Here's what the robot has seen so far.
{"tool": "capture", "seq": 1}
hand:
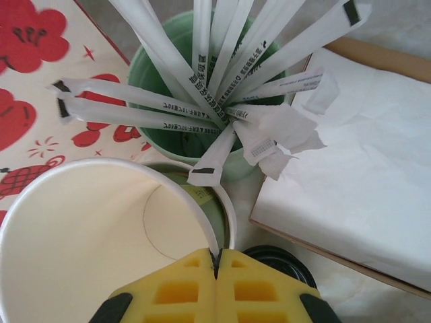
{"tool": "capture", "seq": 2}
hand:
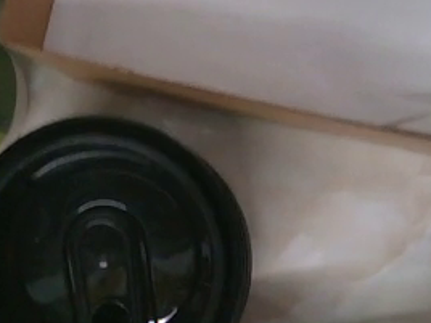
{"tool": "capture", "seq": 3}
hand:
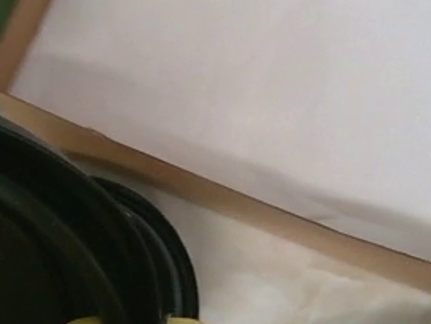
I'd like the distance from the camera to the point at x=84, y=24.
24.1 cm
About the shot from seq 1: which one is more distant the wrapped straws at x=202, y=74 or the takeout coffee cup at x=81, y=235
the wrapped straws
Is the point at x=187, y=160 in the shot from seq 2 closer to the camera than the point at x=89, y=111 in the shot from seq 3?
yes
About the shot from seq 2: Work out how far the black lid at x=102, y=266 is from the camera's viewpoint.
20.4 cm
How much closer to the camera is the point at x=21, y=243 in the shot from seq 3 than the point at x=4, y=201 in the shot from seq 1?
12.4 cm
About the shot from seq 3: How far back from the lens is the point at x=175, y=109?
23.8 cm
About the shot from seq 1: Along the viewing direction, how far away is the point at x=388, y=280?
24.3 cm
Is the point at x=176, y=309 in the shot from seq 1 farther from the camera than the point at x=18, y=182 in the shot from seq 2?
no
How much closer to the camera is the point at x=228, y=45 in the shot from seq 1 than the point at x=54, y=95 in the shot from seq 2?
6.8 cm
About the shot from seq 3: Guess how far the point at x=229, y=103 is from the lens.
24.1 cm
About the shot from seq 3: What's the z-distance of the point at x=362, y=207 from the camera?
23.7 cm
